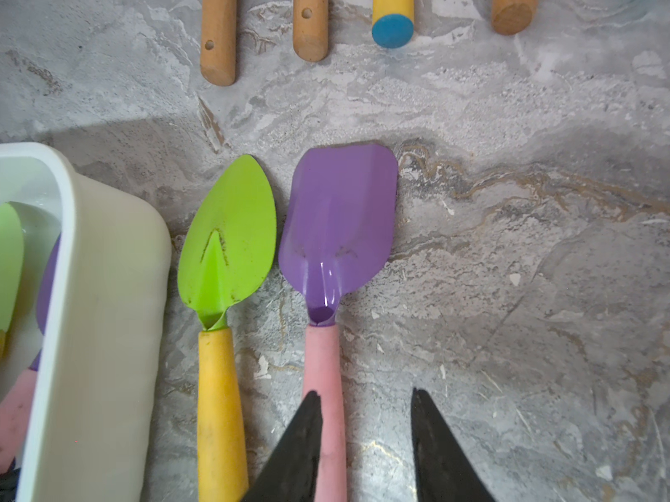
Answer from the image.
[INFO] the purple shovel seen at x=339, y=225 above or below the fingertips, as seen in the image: above
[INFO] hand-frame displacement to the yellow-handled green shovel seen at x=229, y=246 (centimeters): 8.3 left / 1.3 up / 8.6 forward
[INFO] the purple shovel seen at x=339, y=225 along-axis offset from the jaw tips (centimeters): 7.7
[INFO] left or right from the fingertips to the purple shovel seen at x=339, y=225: left
